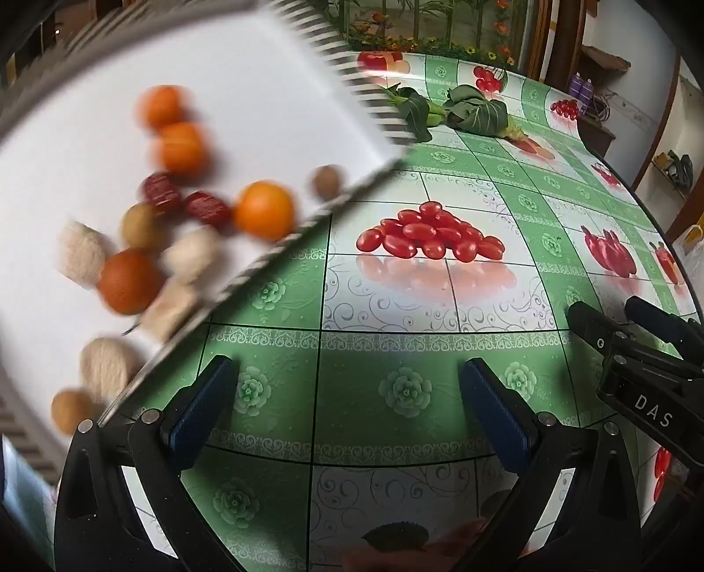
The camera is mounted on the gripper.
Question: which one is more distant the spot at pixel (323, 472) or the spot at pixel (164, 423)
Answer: the spot at pixel (323, 472)

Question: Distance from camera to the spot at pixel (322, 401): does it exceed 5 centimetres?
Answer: yes

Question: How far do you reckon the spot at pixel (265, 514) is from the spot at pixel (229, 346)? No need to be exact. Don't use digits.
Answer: eight centimetres

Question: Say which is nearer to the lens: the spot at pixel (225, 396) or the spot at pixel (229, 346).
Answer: the spot at pixel (225, 396)

